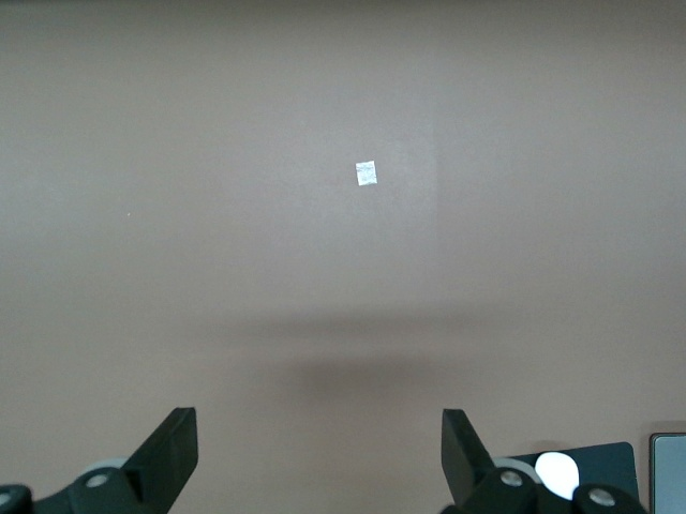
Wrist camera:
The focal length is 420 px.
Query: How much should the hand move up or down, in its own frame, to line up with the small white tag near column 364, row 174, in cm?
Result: 14.3 up
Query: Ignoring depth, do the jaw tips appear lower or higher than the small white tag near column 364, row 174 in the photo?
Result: lower
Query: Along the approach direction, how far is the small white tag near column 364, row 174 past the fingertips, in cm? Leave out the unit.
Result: 39.1
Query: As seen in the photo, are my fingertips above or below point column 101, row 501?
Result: above
